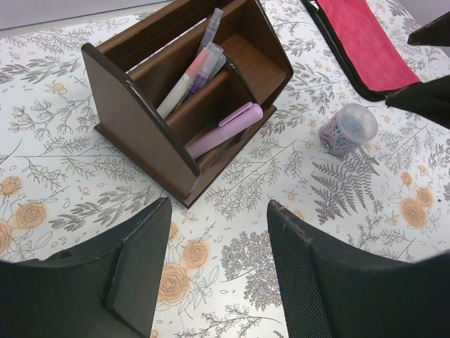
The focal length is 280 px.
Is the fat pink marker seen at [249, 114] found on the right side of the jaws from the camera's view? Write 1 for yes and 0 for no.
1
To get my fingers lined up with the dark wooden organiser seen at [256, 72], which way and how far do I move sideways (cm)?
4.3 cm to the right or so.
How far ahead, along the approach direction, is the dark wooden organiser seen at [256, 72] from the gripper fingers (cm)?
Around 20.7 cm to go.
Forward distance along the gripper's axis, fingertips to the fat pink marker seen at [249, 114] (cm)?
I'd say 13.5 cm.
